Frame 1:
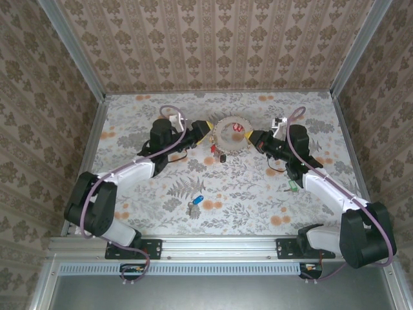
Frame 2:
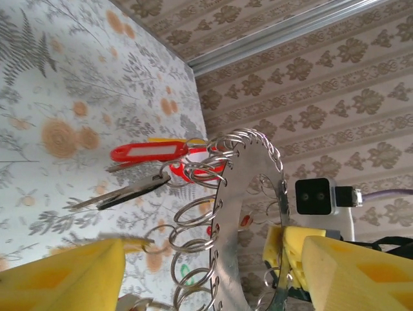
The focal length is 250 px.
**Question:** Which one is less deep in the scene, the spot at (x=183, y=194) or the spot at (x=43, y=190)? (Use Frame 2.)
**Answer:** The spot at (x=43, y=190).

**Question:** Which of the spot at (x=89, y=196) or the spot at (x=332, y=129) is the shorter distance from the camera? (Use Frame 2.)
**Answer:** The spot at (x=89, y=196).

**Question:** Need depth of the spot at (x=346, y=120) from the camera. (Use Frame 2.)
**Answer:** ~65.3 cm.

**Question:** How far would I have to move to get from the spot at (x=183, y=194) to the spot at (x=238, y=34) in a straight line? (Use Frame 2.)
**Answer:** ~48.0 cm.

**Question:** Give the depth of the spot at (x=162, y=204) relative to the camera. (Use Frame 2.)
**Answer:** ~44.2 cm.

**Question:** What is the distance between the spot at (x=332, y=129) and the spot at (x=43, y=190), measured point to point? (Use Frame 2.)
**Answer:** ~65.3 cm.

